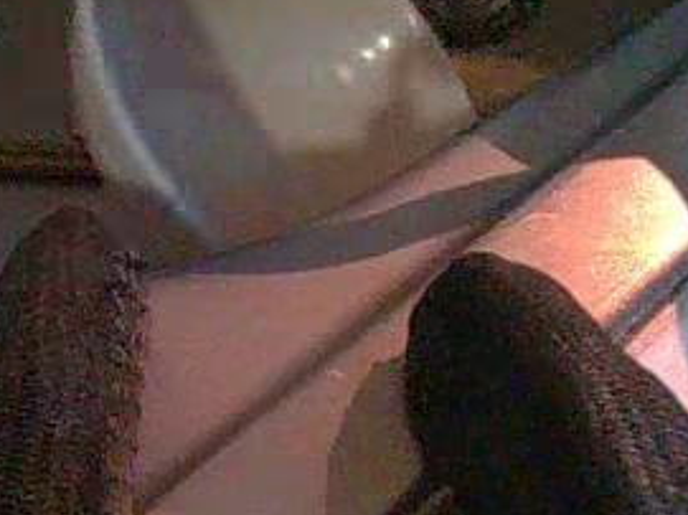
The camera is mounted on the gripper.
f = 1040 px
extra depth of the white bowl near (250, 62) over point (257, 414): 16.2 cm
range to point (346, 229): 12.7 cm
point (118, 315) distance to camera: 8.6 cm
